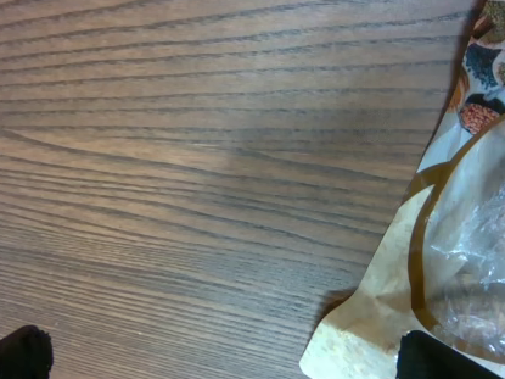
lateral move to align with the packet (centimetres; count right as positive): +10.2
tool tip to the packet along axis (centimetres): 5.6
